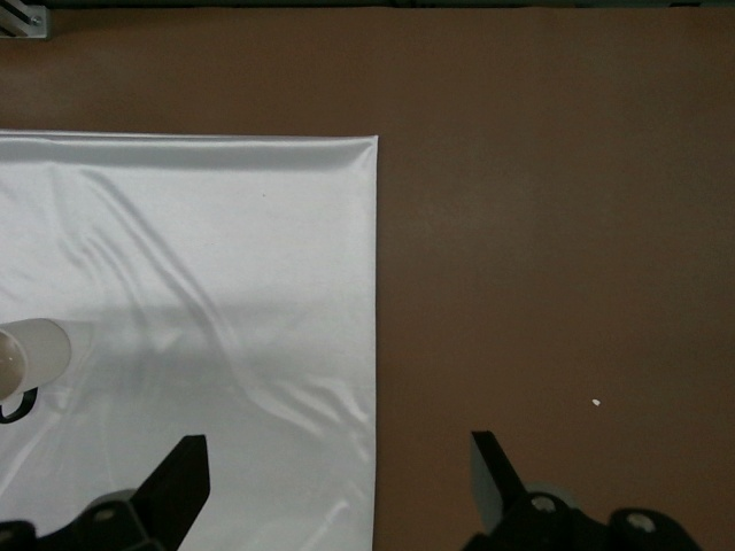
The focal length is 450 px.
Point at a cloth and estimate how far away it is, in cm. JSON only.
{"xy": [202, 264], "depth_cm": 58.7}
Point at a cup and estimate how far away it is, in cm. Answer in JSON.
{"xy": [35, 344], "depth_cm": 52.9}
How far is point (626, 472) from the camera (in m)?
0.60
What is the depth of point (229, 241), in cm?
58.6
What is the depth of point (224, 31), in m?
0.57
